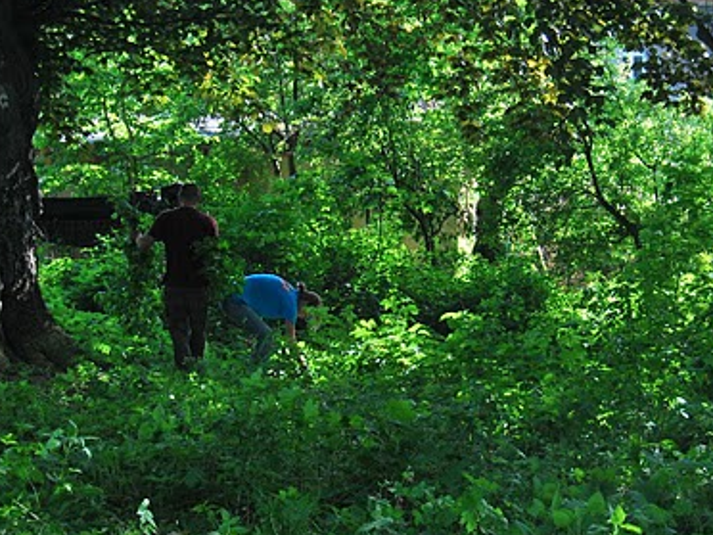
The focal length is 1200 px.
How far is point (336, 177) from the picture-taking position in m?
19.7

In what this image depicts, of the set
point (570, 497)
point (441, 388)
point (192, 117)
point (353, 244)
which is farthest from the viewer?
point (192, 117)

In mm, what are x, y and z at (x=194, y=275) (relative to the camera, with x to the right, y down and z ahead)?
(-1489, 75, 11177)

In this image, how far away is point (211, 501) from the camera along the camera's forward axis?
7262mm

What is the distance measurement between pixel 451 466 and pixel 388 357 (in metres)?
2.88

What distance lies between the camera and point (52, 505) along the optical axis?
23.3 ft

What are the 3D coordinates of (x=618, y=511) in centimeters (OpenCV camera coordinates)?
(127, 119, 576)

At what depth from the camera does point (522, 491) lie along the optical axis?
6956 millimetres

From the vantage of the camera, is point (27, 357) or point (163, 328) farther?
point (163, 328)

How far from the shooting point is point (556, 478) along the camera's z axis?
7143mm

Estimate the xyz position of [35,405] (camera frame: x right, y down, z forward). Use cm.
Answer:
(-226, 98, 855)

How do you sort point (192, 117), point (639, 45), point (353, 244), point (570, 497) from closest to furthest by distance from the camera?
point (570, 497)
point (639, 45)
point (353, 244)
point (192, 117)

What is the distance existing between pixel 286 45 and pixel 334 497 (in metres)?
6.74

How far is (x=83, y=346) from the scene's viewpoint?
10.7 m

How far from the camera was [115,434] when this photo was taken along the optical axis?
8160 millimetres

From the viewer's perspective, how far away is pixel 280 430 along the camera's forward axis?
776 centimetres

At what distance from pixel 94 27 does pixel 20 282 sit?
110 inches

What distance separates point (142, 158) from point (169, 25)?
28.9 ft

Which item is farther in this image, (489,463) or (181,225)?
(181,225)

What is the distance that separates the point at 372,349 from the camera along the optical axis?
10.5m

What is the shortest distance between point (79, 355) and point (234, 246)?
6.27 metres

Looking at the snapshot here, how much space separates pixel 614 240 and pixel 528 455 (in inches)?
457

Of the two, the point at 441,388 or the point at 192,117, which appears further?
the point at 192,117
